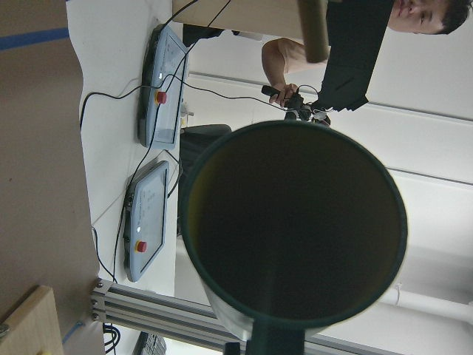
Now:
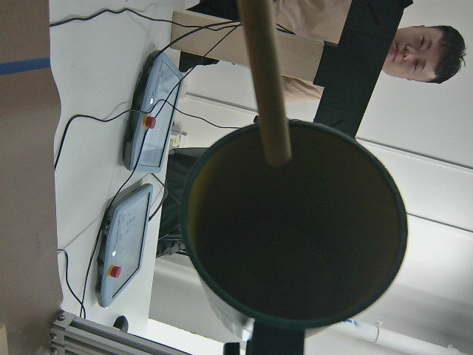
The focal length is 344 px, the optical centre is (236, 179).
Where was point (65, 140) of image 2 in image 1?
[84, 118]
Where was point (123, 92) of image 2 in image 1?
[133, 69]
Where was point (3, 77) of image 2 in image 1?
[29, 47]
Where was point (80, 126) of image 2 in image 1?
[96, 103]
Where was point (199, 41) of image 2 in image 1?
[200, 11]
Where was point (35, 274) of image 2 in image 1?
[73, 242]
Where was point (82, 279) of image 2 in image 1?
[111, 255]
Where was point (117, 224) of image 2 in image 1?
[139, 201]
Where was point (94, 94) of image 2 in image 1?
[106, 71]
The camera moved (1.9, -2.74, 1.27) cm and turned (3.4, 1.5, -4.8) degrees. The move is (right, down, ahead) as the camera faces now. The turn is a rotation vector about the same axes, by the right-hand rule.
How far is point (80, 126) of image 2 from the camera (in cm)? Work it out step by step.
Match in image 1: (96, 103)
Lens distortion: small
Corrected for the turn = (96, 103) rotated by (-3.4, -1.5, 4.8) degrees = (93, 112)
Parallax in y = 112 - 126 = -14 px
Pixels from centre = 112 - 179 = -67 px
Depth = (focal length * move down - pixels from centre * move ahead) / parallax = (344 * (-2.74) - (-67) * 1.27) / (-14) = (-942.56 - (-85.09)) / (-14) = -857.47 / (-14) = 61.2 cm
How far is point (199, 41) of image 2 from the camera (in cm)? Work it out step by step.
Match in image 1: (200, 11)
Lens distortion: small
Corrected for the turn = (200, 11) rotated by (-3.4, -1.5, 4.8) degrees = (205, 32)
Parallax in y = 32 - 41 = -9 px, too small to triangulate
Estimated depth ≈ 89.8 cm
